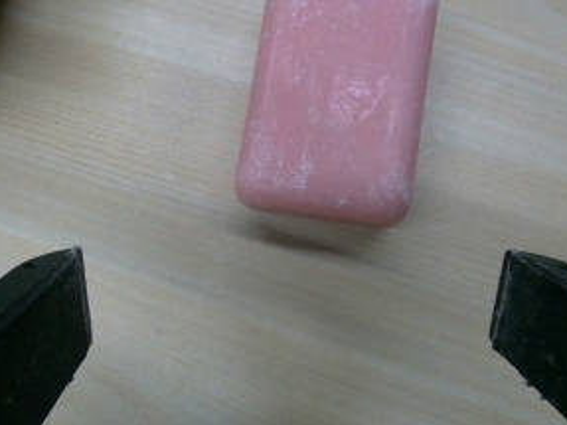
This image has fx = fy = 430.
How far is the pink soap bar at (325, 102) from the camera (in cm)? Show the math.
True size ≈ 5.0 cm
Endpoints: (251, 92), (421, 116)
Size in pixels = √((421 - 251)² + (116 - 92)²) = 172 px
Depth = focal length · true size / size in pixels = 430 · 5.0 / 172 = 12.5 cm
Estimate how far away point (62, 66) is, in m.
0.168
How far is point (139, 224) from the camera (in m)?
0.159
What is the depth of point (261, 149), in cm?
12.5
